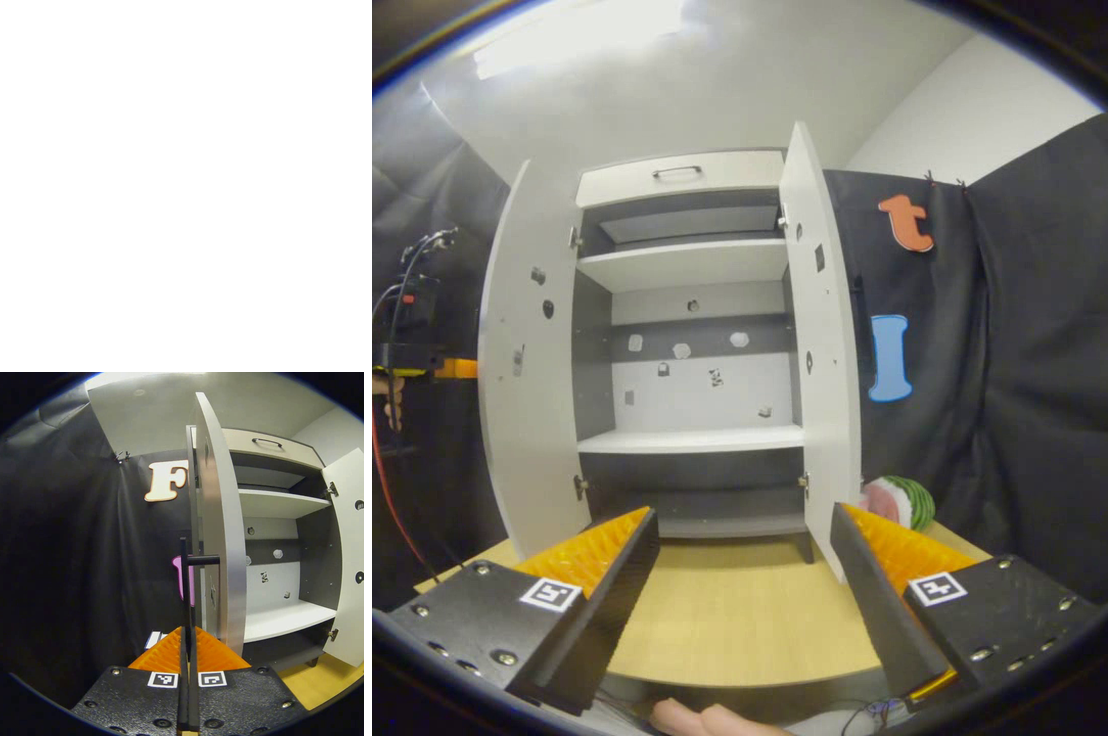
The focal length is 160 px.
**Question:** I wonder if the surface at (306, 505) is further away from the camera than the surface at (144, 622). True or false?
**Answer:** False.

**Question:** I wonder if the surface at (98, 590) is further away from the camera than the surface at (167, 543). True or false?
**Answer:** False.

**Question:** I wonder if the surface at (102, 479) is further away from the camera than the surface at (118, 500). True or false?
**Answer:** False.

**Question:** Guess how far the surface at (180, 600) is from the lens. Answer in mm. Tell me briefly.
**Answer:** Looks like 774 millimetres.

